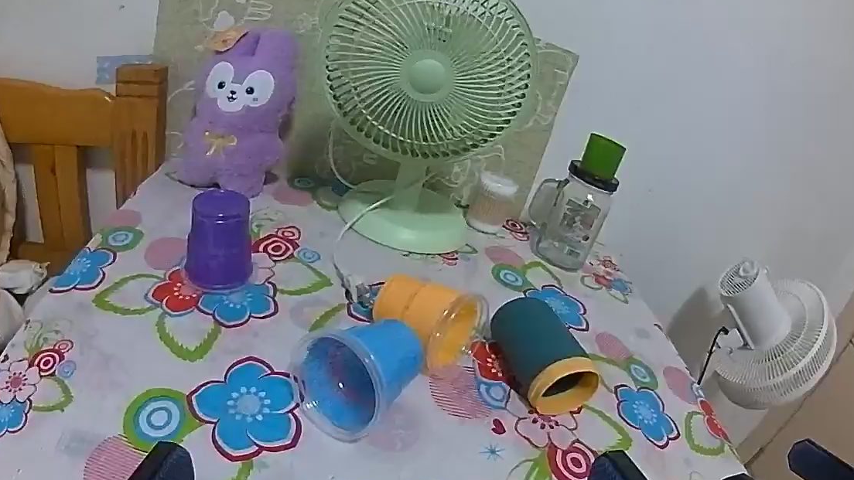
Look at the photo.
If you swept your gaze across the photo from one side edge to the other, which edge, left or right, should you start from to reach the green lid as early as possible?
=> right
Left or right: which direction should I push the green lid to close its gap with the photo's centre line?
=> left
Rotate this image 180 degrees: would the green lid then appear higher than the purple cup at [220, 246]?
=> no
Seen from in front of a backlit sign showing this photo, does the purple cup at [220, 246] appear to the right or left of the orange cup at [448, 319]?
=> left
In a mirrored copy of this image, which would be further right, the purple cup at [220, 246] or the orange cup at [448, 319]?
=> the purple cup
